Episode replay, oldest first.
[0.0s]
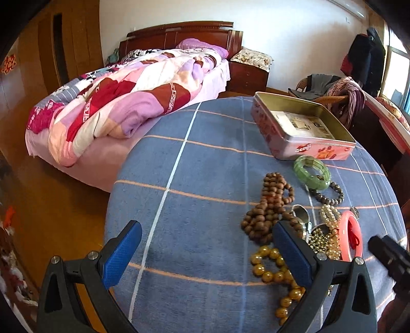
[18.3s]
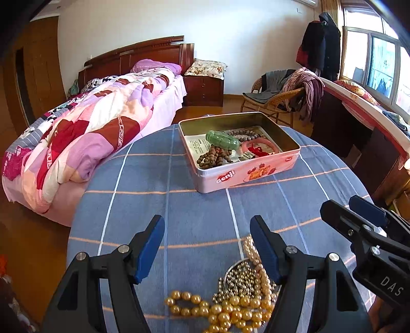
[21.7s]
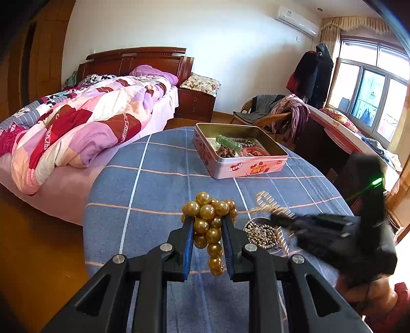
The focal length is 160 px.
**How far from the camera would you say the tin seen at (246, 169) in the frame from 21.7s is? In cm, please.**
31.4 centimeters

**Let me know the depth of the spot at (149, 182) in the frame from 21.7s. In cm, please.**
25.0 centimeters

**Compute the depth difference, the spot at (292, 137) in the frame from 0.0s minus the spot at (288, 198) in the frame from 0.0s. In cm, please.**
2.6 centimeters

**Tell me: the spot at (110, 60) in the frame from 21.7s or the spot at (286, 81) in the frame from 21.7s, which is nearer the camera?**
the spot at (110, 60) in the frame from 21.7s

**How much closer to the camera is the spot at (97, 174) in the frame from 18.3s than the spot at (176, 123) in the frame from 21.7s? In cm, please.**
176.3 centimeters

